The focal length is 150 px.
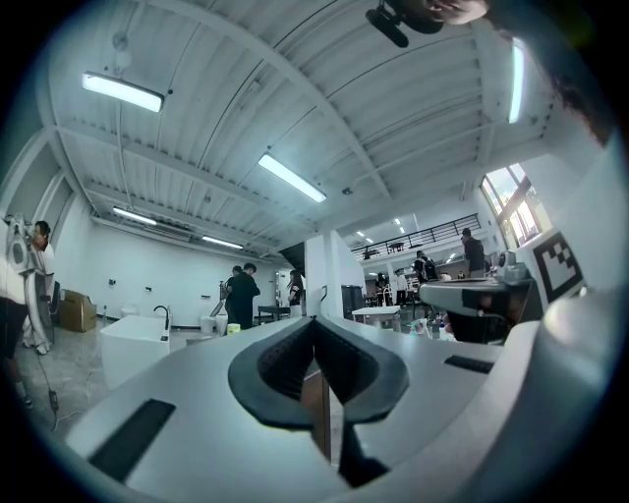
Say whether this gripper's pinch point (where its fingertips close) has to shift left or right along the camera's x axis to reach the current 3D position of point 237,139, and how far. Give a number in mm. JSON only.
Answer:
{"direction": "left", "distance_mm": 950}

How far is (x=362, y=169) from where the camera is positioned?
2087 millimetres

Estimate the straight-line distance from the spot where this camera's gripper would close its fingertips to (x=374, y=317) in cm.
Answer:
243.9

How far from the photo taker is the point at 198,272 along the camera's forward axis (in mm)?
3828

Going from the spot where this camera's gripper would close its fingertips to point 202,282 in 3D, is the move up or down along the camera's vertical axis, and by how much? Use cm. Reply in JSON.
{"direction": "down", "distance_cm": 102.0}

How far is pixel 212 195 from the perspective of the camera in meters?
2.42

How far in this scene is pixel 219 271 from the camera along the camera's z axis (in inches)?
171.08

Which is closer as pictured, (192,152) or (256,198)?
(192,152)

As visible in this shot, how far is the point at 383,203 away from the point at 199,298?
545.3 centimetres

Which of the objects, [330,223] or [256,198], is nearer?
[256,198]

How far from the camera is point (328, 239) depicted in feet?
10.88

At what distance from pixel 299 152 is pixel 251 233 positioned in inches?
113.71

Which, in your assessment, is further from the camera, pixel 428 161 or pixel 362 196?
pixel 362 196

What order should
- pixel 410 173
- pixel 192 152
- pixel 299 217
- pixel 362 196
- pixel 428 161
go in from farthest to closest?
1. pixel 299 217
2. pixel 362 196
3. pixel 410 173
4. pixel 428 161
5. pixel 192 152

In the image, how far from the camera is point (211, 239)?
337.2 centimetres

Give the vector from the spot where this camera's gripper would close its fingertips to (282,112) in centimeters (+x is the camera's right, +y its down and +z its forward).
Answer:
(-33.8, -151.4, 113.9)

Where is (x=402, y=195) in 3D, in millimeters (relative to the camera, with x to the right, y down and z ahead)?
(1545, -898, 2265)

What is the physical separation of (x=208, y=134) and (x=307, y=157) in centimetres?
132.4

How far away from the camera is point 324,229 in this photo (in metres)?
3.46

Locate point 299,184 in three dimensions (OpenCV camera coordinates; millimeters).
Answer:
(-190, -869, 1925)

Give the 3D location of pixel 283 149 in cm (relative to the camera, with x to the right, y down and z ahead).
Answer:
(-39.1, -129.4, 172.7)

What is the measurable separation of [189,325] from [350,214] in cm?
536.4

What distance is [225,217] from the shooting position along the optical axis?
3.16 metres

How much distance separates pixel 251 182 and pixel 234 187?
0.29 metres

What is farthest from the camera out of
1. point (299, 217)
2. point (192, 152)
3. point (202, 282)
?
point (202, 282)

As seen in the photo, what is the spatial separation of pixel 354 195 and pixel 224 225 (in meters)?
3.22

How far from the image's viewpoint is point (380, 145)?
1.66 m
